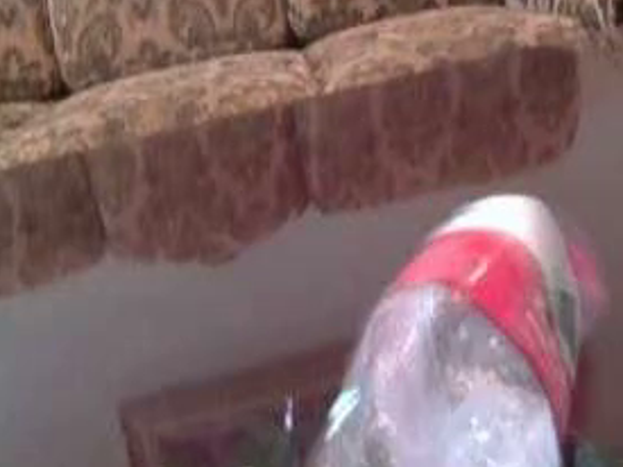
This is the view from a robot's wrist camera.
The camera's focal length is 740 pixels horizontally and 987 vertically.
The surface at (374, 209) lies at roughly 52.5 cm from the camera.
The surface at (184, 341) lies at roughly 40.5 cm from the camera.
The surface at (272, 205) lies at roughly 57.3 cm from the camera.
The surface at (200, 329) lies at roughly 41.3 cm from the camera.
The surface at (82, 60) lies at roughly 170.1 cm from the camera.
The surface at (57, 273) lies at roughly 52.9 cm from the camera.
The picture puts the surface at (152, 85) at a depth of 137.5 cm.
